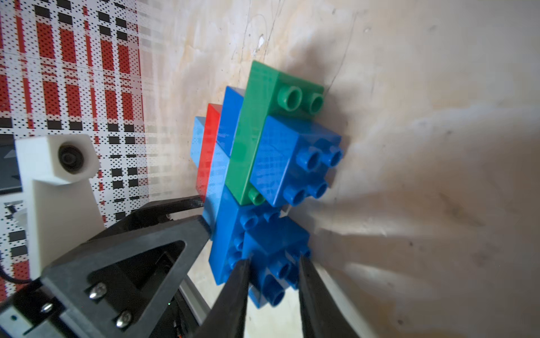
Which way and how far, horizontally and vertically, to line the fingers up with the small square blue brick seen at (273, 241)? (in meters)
0.000 m right and 0.017 m up
